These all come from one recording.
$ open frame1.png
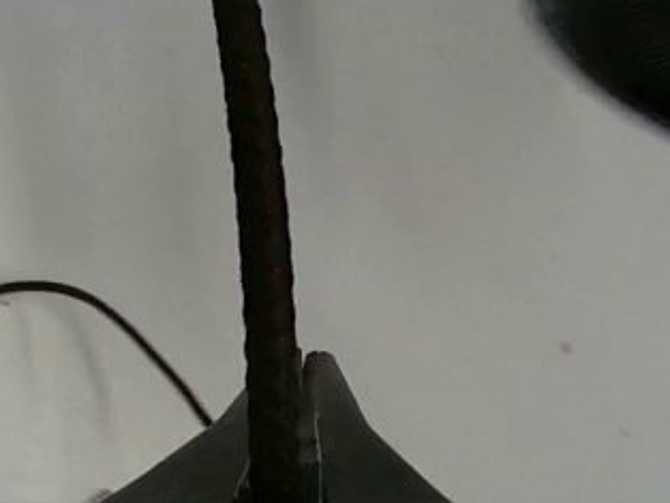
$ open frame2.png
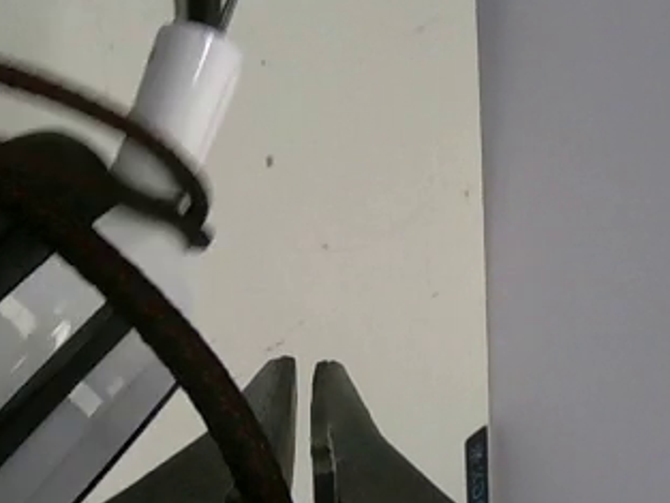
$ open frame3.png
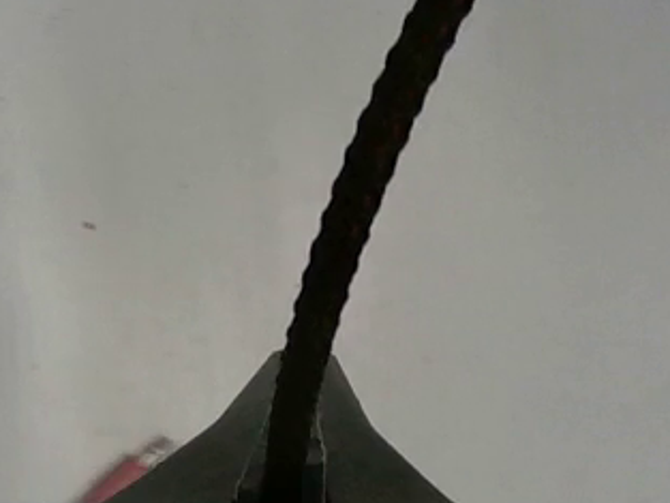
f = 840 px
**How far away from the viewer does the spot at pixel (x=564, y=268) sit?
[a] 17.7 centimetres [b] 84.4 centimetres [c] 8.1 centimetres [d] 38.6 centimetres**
d

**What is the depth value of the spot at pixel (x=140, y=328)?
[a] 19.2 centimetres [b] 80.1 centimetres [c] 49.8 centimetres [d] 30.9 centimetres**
d

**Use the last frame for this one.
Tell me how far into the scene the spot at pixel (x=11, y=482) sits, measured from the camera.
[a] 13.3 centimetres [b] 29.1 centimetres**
b

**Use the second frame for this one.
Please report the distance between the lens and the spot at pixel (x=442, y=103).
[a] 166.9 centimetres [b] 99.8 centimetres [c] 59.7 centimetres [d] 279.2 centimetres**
c

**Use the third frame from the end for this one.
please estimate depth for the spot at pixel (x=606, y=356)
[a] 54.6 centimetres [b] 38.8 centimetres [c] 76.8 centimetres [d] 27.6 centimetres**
a

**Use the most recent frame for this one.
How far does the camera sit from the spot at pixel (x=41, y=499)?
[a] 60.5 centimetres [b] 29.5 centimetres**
b

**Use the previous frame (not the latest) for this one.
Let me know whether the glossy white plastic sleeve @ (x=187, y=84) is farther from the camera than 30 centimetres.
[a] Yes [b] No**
b

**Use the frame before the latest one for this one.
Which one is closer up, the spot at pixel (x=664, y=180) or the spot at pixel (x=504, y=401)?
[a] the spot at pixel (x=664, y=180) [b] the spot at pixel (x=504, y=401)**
a

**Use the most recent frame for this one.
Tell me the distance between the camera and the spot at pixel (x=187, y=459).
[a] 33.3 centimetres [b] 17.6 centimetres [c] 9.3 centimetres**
c

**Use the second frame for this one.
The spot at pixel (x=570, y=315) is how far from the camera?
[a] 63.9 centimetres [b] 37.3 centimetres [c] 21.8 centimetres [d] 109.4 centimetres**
a

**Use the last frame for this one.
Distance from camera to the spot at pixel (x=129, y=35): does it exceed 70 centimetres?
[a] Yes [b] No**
b

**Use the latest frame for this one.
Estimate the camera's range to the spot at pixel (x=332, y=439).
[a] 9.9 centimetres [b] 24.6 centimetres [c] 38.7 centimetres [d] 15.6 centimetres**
a

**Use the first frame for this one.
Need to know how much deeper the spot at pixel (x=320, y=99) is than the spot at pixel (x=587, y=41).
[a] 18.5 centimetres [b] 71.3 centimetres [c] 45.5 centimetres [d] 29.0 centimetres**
d

